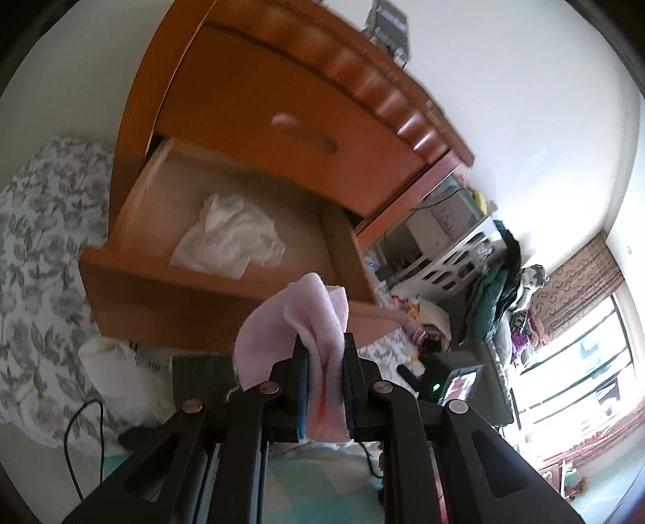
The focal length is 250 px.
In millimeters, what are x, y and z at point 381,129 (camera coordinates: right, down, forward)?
(81, -197, 283)

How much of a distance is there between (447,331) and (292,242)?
0.785 metres

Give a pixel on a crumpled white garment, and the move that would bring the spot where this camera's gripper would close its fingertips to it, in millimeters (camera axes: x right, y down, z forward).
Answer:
(228,237), offset (-124, -87, 182)

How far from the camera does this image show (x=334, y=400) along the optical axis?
95 millimetres

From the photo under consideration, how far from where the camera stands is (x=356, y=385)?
76 mm

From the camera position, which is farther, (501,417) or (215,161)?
(501,417)

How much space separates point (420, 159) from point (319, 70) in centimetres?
20.8

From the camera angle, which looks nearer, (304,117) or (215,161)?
(304,117)

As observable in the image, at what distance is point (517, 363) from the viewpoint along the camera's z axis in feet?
5.586

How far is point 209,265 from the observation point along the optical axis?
28.0 centimetres

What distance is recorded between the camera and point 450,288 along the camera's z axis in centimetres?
101.5

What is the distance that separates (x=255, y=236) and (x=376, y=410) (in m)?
0.316

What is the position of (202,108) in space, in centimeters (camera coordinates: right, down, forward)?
(-13.5, -19.2, 21.0)

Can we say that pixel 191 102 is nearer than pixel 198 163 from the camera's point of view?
Yes

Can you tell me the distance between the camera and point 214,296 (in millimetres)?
179

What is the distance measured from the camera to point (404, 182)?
0.368 metres

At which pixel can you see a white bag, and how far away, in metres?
(120, 370), 0.226 metres

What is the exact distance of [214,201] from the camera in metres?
0.314

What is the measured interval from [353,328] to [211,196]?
27.0 cm
